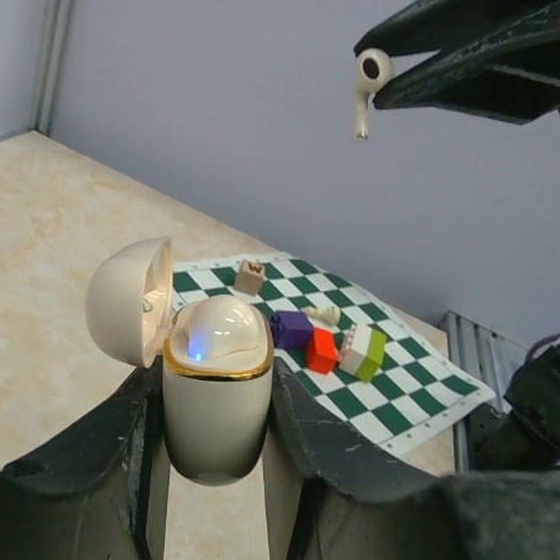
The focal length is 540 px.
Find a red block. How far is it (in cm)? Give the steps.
Pixel: (321, 354)
Edge pixels: (321, 329), (321, 372)
Span in pixels = 372 - 329 = 43 px
Actual span ≈ 4.8 cm
Depth = focal length × actual span / span in pixels = 540 × 4.8 / 43 = 60.3 cm
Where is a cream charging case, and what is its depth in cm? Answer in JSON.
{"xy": [211, 339], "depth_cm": 10.5}
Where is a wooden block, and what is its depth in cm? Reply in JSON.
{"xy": [251, 271], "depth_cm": 67.2}
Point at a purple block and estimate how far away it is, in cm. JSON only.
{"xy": [292, 324], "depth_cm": 60.2}
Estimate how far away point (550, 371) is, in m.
0.485
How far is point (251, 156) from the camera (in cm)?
82.1
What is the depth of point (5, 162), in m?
0.740
